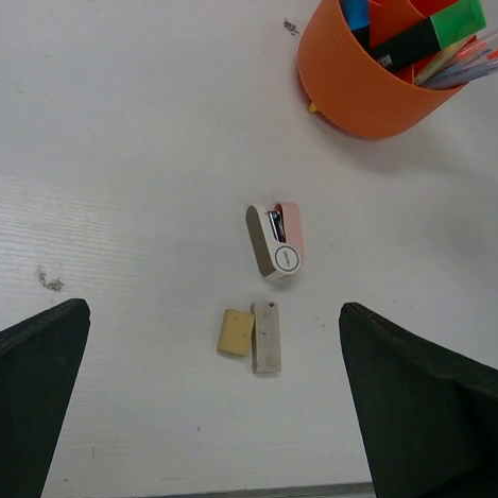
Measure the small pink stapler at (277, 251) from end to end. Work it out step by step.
True size ~ 5.7 cm
Edge pixels: (271, 210), (281, 278)
Size in pixels = sqrt((281 - 271)**2 + (278 - 210)**2) = 69 px
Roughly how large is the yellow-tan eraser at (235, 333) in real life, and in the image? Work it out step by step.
True size ~ 3.2 cm
Edge pixels: (232, 354), (240, 311)
Size in pixels = sqrt((240 - 232)**2 + (354 - 311)**2) = 44 px
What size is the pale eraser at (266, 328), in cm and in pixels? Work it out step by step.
True size ~ 5.3 cm
Edge pixels: (266, 303), (266, 373)
Size in pixels = 373 - 303 = 70 px
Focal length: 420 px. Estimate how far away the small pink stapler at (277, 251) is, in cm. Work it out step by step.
Distance = focal length * true size / size in pixels = 420 * 5.7 / 69 = 34.7 cm
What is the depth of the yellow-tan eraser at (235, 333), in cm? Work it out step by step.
Distance = focal length * true size / size in pixels = 420 * 3.2 / 44 = 30.5 cm
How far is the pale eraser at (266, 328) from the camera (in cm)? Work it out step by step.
Distance = focal length * true size / size in pixels = 420 * 5.3 / 70 = 31.8 cm
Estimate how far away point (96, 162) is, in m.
0.33
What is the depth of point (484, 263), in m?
0.42
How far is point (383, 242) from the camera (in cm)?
39.1
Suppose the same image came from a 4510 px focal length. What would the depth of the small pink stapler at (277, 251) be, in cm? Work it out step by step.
Distance = focal length * true size / size in pixels = 4510 * 5.7 / 69 = 372.6 cm
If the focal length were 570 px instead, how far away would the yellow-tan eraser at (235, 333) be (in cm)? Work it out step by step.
Distance = focal length * true size / size in pixels = 570 * 3.2 / 44 = 41.5 cm
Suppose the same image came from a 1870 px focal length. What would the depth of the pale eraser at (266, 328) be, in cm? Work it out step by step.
Distance = focal length * true size / size in pixels = 1870 * 5.3 / 70 = 141.6 cm
